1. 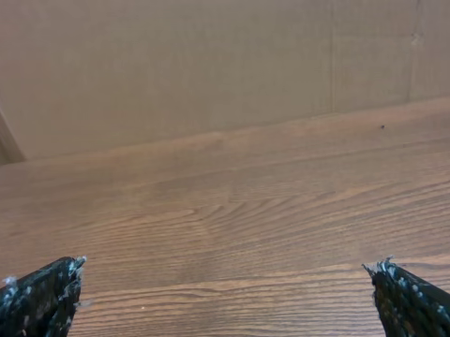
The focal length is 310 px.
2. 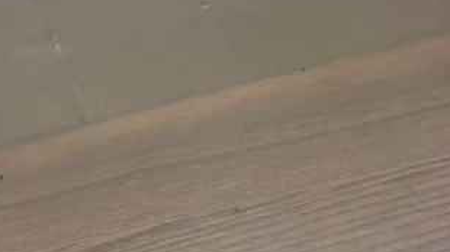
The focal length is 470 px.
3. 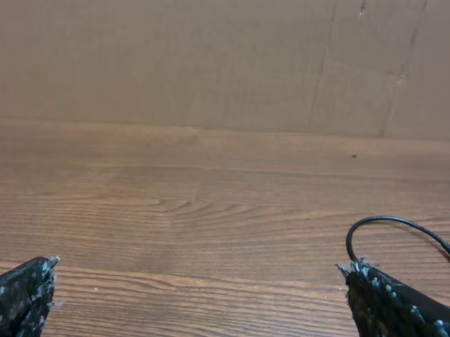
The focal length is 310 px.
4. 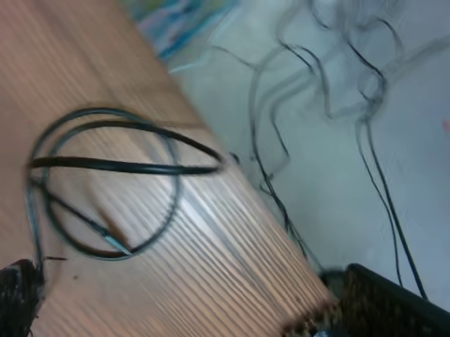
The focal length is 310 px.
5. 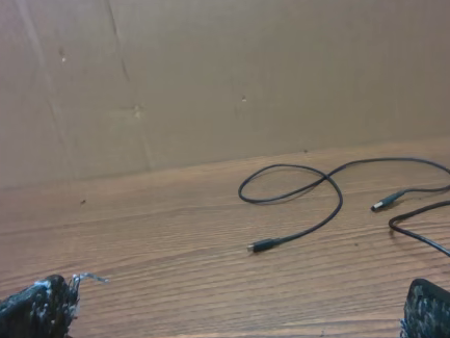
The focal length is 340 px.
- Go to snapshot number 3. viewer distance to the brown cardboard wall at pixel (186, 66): 57 centimeters
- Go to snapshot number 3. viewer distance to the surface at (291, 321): 26 centimeters
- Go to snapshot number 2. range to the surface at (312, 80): 58 centimeters
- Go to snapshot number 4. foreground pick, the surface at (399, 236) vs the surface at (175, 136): The surface at (175, 136)
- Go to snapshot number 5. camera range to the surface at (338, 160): 57 centimeters
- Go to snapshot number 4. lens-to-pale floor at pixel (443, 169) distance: 111 centimeters
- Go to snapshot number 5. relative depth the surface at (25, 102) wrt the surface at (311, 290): 29 centimeters
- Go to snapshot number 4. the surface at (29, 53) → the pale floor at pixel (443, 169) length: 127 centimeters
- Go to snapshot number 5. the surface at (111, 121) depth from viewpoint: 62 centimeters
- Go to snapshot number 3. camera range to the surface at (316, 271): 31 centimeters
